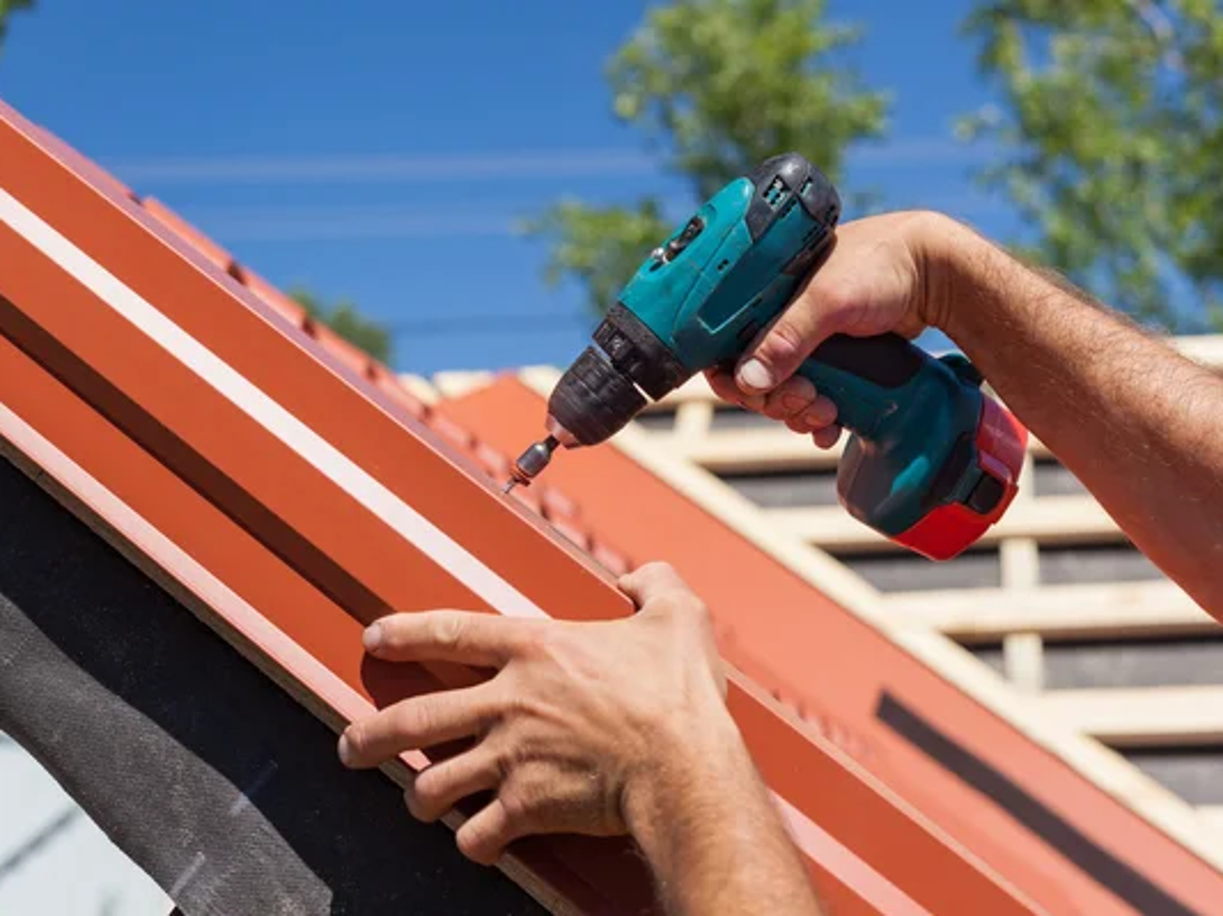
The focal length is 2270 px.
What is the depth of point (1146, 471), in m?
1.22
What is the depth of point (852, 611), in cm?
160.3
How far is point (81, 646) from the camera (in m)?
1.03
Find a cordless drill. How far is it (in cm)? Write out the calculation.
Position in the image: (875, 384)
Edge pixels: (632, 278), (1017, 480)
Apparent size = sqrt((1017 - 632)^2 + (480 - 278)^2) = 435 px
Physical size: about 23.0 cm
Distance from the camera = focal length * physical size / apparent size = 2270 * 23.0 / 435 = 120.0 cm
